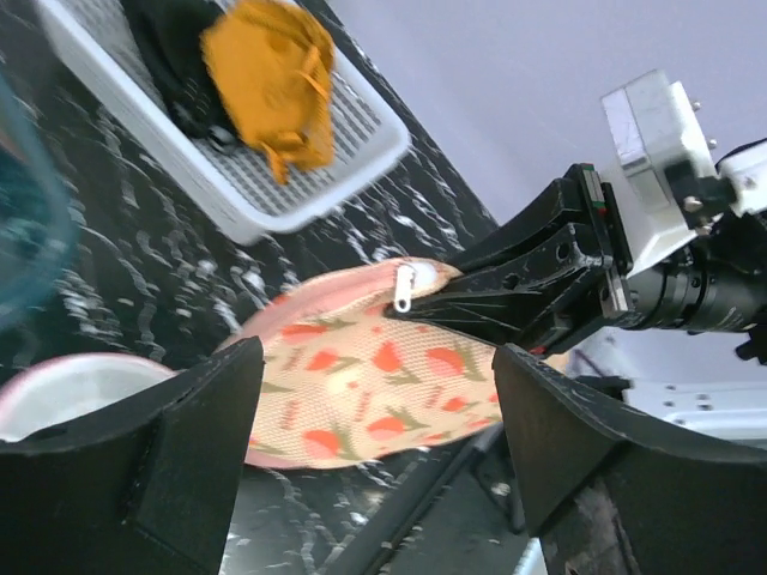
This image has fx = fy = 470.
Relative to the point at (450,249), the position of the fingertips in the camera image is lower.
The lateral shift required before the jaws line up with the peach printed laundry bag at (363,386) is 12 mm to the left.
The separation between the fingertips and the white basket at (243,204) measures 283 mm.
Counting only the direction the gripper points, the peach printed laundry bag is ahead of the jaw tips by 65 mm.
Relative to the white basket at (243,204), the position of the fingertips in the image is lower.
